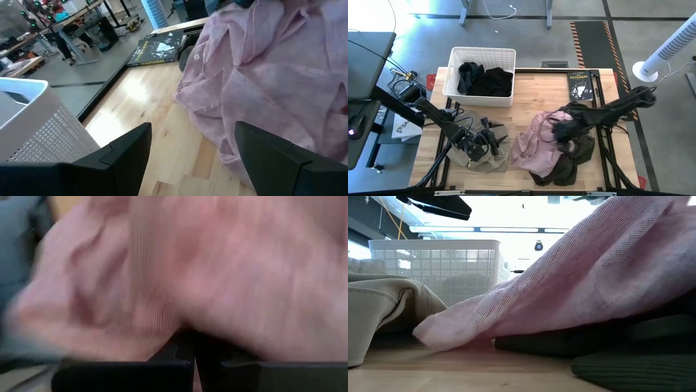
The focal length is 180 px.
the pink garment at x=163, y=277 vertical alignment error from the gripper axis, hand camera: up 3.2cm
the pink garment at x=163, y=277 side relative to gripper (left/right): left
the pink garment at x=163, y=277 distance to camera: 8.9cm
